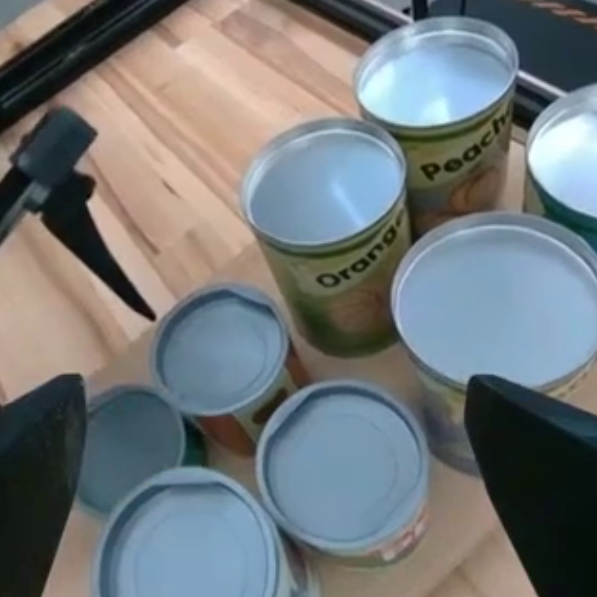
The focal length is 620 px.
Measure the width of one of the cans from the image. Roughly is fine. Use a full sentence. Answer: The width of one of the cans is 7 cm.
